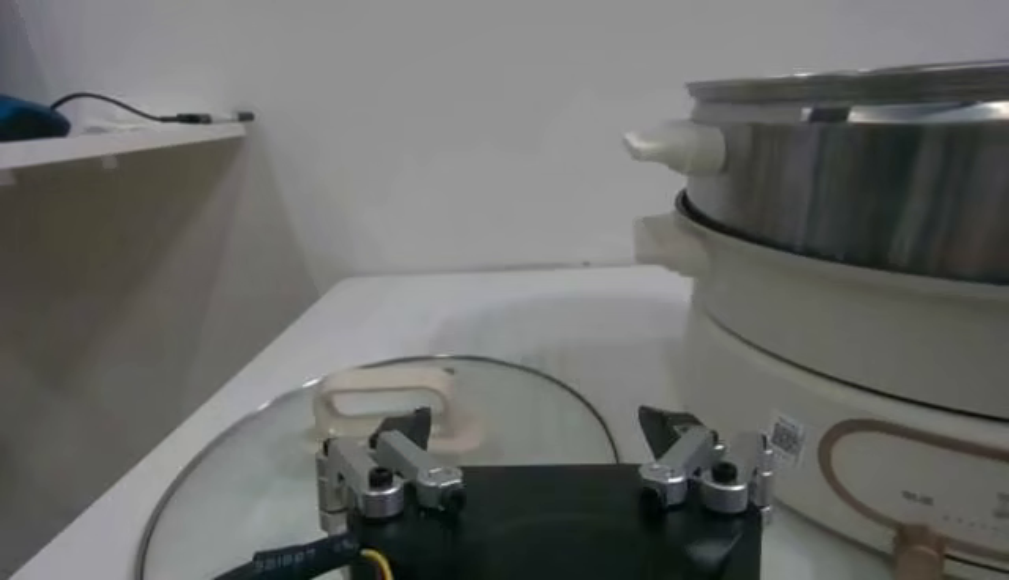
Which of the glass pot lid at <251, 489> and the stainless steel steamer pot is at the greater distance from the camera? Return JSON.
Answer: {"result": "glass pot lid"}
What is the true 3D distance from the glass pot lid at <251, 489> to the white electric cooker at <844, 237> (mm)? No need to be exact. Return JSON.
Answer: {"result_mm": 355}
